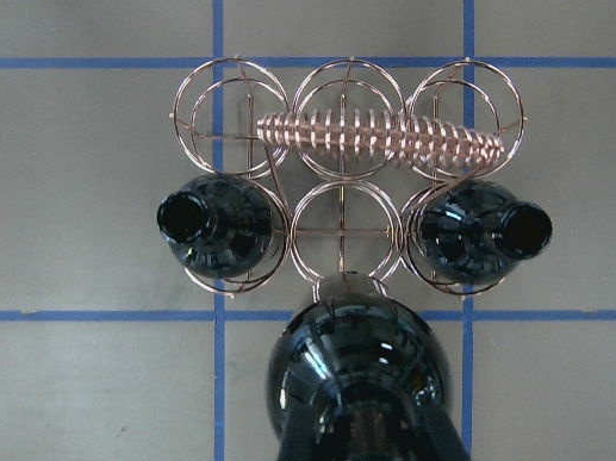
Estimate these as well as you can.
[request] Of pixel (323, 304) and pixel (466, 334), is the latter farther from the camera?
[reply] yes
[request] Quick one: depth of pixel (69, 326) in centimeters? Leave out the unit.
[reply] 53.6
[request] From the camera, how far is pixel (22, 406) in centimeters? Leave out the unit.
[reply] 54.0
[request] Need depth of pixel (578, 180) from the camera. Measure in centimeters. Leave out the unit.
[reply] 51.7
